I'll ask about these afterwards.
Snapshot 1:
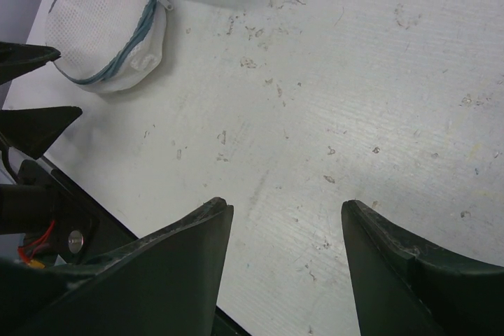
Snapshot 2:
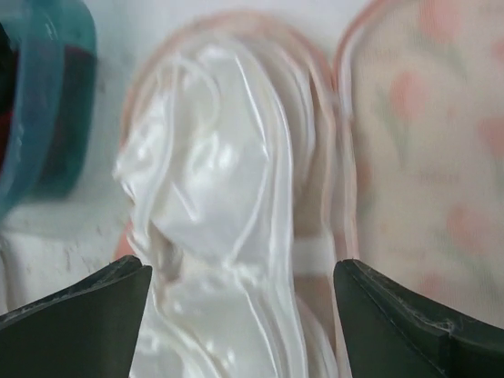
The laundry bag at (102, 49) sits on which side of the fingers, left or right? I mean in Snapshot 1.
Left.
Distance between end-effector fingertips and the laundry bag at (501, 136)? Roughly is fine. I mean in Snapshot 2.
164 millimetres.
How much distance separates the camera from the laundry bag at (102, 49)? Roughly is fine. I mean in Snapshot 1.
349 millimetres.
